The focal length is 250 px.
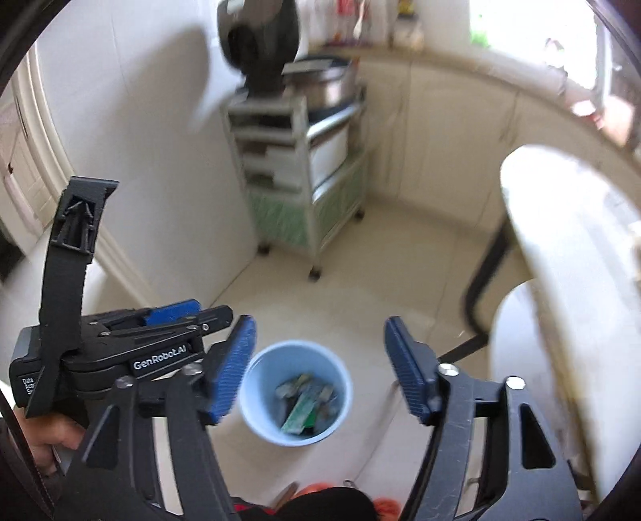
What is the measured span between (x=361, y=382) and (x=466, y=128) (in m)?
1.015

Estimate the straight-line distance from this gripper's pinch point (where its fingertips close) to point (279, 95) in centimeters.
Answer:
64.6

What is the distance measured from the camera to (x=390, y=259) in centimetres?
105.9

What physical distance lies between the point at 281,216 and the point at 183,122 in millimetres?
497

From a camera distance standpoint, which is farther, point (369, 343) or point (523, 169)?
point (369, 343)

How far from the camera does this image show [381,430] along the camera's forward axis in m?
0.611

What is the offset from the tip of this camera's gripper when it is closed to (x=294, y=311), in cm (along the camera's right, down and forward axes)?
(-9.4, 16.4, 81.1)

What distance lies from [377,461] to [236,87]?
4.175ft

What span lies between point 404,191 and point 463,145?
0.393 meters

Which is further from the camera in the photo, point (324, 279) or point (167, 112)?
point (324, 279)

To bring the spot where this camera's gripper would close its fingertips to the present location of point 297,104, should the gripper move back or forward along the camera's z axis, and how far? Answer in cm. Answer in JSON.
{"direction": "forward", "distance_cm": 41.3}

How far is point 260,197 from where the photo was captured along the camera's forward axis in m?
0.907

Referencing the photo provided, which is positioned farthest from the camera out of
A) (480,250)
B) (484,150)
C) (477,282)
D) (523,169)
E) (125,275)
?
(480,250)

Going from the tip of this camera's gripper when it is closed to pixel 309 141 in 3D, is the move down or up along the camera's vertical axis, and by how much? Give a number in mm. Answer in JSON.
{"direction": "up", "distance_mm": 367}

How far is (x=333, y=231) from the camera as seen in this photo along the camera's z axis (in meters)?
1.053

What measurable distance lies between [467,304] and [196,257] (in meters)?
0.853

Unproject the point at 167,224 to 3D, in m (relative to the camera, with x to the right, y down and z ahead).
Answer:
(-0.477, -0.110, 0.678)

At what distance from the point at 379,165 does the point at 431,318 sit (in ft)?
2.402

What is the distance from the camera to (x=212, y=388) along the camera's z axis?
0.068 metres

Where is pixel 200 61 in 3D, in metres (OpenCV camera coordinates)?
(-0.352, -0.590, 0.497)

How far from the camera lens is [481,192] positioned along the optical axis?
2.930 ft

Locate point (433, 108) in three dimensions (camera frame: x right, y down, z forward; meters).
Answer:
(0.453, -0.593, 0.769)

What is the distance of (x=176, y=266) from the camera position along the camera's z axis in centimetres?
76.5

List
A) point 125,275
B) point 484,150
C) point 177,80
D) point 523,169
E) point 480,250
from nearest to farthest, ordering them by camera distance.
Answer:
point 523,169
point 177,80
point 125,275
point 484,150
point 480,250

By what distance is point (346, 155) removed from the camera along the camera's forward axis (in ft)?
3.091

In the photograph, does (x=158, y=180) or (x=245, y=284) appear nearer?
(x=158, y=180)

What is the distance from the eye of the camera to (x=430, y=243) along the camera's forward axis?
109.5 cm
